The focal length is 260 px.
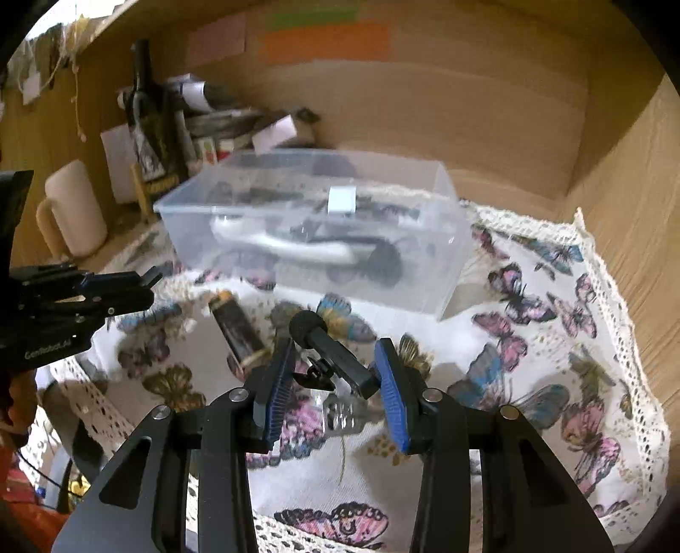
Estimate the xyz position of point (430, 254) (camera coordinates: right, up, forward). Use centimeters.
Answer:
(6.1, 1.8, 15.6)

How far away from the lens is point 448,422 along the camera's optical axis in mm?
62

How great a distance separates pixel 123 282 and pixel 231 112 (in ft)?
0.887

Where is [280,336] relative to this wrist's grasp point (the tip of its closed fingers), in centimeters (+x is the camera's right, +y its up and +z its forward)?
(-3.8, -0.1, 5.0)

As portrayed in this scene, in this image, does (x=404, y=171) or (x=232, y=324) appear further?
(x=404, y=171)

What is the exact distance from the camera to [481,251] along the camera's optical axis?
0.246 metres

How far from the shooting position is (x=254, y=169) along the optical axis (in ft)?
1.042

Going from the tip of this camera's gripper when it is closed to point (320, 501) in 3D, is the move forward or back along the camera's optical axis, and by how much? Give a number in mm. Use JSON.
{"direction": "back", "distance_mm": 29}

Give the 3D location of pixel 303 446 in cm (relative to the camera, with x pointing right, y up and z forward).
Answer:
(-1.6, -9.1, 12.5)

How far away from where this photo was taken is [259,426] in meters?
0.067

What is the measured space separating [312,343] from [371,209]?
0.225m

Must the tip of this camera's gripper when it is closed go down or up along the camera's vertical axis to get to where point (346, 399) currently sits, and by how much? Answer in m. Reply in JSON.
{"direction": "down", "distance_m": 0.033}

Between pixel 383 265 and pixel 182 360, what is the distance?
0.522ft

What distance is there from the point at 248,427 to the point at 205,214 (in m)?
0.166

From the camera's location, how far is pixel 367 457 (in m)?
0.119

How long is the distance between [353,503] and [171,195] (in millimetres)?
273

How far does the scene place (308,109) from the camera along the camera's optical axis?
1.034ft

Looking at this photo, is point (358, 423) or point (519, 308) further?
point (519, 308)

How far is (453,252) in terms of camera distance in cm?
14.9

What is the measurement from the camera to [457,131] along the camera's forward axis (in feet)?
0.990

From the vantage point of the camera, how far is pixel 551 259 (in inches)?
9.52

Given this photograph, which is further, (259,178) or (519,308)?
(259,178)

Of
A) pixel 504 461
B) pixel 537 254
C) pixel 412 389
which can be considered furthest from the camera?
pixel 537 254

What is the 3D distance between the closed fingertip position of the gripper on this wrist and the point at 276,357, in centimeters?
3.8

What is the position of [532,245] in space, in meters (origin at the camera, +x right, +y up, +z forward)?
(0.255, 0.047, 0.262)

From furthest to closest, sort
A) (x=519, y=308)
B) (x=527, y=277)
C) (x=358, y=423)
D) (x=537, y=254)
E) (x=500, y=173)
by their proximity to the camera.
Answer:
1. (x=500, y=173)
2. (x=537, y=254)
3. (x=527, y=277)
4. (x=519, y=308)
5. (x=358, y=423)

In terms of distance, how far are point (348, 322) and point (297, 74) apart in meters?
0.375
